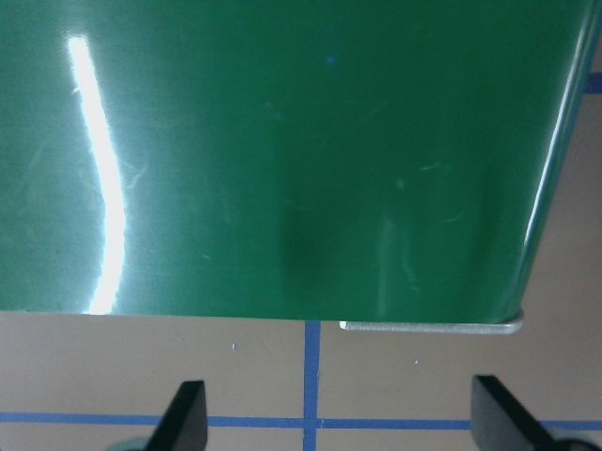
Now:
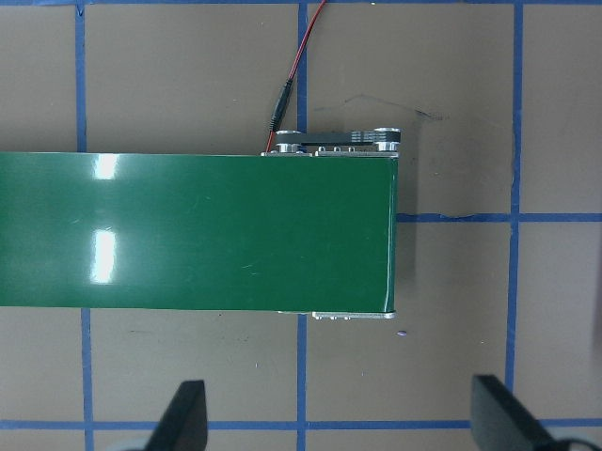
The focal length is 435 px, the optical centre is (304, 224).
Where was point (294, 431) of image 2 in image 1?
[300, 430]
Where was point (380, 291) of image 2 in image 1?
[498, 283]
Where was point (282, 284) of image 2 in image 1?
[272, 266]
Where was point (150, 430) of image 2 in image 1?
[77, 424]
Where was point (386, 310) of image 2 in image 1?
[503, 318]
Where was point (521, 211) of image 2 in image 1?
out of view
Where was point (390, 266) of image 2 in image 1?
[534, 228]
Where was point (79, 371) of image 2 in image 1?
out of view
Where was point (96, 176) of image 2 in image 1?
out of view
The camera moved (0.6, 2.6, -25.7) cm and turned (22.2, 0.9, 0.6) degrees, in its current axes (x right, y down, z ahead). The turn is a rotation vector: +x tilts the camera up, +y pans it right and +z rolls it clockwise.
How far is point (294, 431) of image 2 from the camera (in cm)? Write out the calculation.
In image 1: (300, 430)
Lens distortion: small
Corrected for the turn = (300, 430) rotated by (-22.2, -0.9, -0.6) degrees = (295, 700)
Disparity in y = 700 - 431 = 269 px
Pixels from centre = 700 - 224 = 476 px
Depth = (focal length · move down - pixels from centre · move ahead) / disparity = (435 · 2.6 - 476 · (-25.7)) / 269 = (1131 - (-12233.2)) / 269 = 13364.2 / 269 = 49.7 cm
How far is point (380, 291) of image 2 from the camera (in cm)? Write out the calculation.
In image 1: (498, 283)
Lens distortion: small
Corrected for the turn = (498, 283) rotated by (-22.2, -0.9, -0.6) degrees = (518, 471)
Disparity in y = 471 - 291 = 180 px
Pixels from centre = 471 - 224 = 247 px
Depth = (focal length · move down - pixels from centre · move ahead) / disparity = (435 · 2.6 - 247 · (-25.7)) / 180 = (1131 - (-6347.9)) / 180 = 7478.9 / 180 = 41.5 cm
